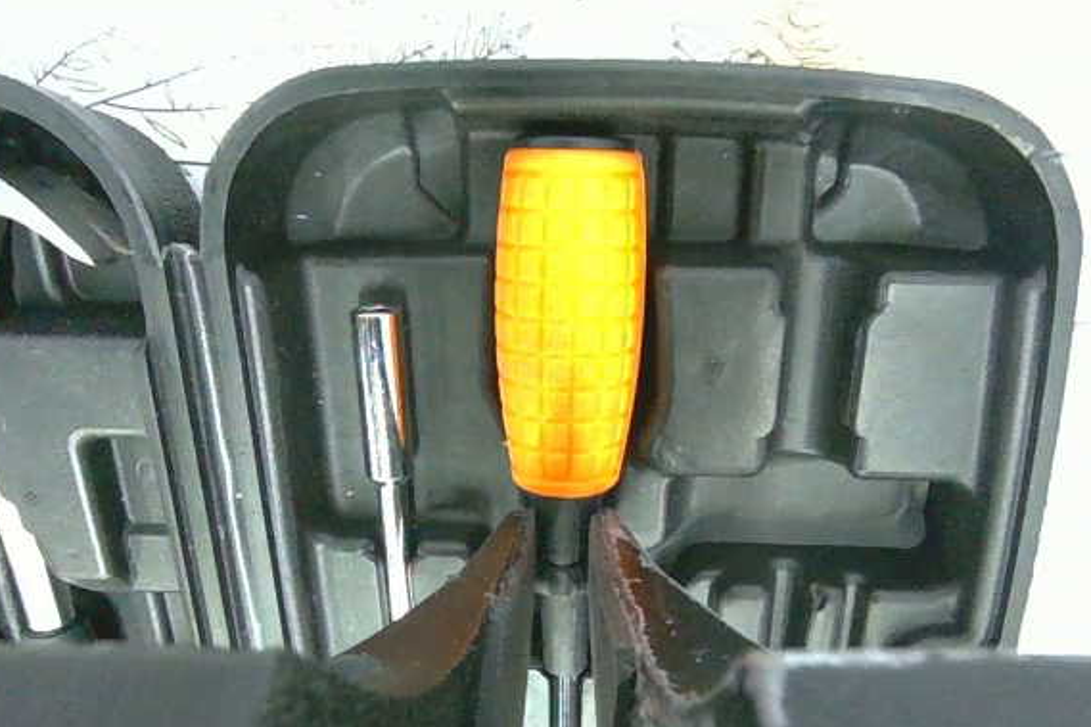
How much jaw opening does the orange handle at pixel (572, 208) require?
Approximately 2.7 cm
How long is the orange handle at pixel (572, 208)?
Approximately 6.3 cm
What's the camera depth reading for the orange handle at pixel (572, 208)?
Approximately 12.7 cm
